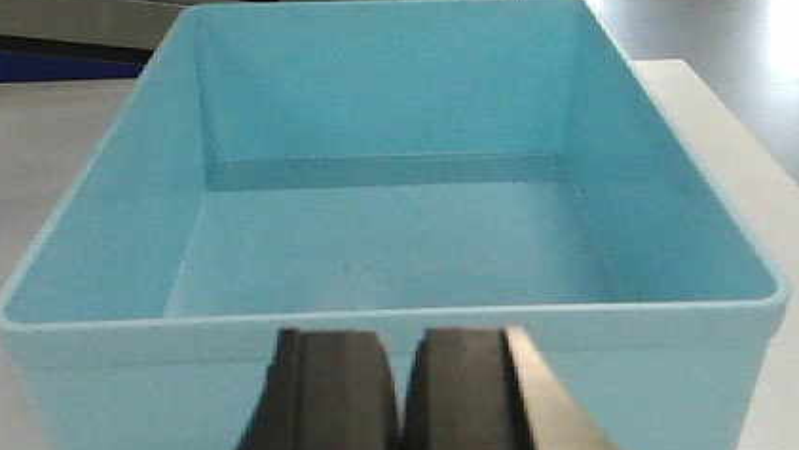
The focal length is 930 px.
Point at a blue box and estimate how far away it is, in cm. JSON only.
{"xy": [399, 169], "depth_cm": 58.1}
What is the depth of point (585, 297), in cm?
45.9
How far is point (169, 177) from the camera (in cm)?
48.1
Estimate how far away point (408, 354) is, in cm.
28.2
